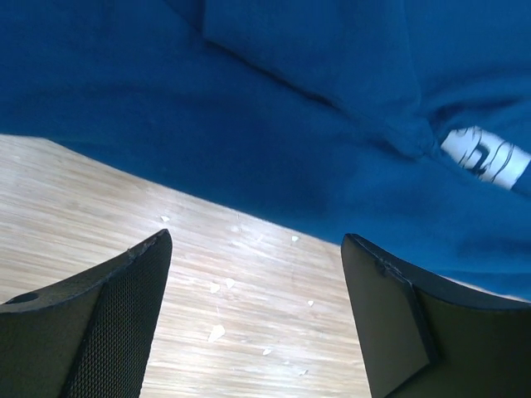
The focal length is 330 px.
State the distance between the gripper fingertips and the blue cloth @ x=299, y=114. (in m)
0.069 m in a straight line.

